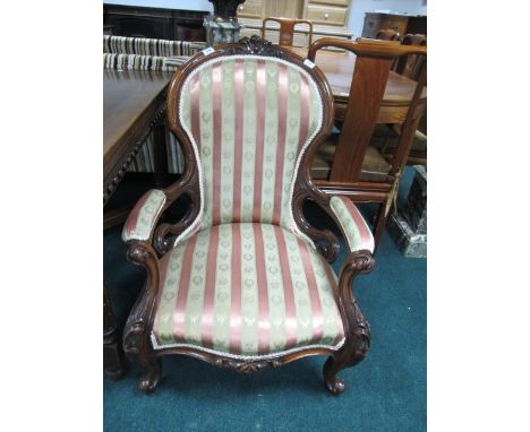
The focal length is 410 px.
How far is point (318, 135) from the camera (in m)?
1.321
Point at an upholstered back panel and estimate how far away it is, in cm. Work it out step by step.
Pixel: (248, 135)
Endpoints: (246, 221), (250, 55)
Size in pixels = √((250 - 246)² + (221 - 55)²) = 166 px
Actual size ≈ 52.7 cm
Distance from the camera = focal length · actual size / size in pixels = 410 · 52.7 / 166 = 130.2 cm
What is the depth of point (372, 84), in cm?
152.4
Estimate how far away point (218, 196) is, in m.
1.385
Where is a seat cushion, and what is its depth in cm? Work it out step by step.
Pixel: (247, 293)
Endpoints: (161, 291), (335, 300)
Size in pixels = √((335 - 161)² + (300 - 291)²) = 174 px
Actual size ≈ 49.6 cm
Distance from the camera = focal length · actual size / size in pixels = 410 · 49.6 / 174 = 116.9 cm
